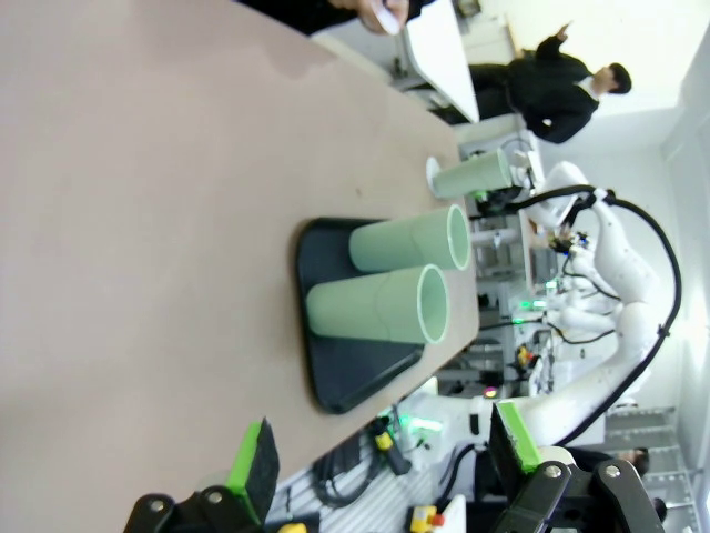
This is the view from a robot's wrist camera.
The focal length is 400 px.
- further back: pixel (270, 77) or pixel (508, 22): Pixel (508, 22)
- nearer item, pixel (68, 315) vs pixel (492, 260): Pixel (68, 315)
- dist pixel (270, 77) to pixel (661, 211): 201 inches
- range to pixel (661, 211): 149 inches
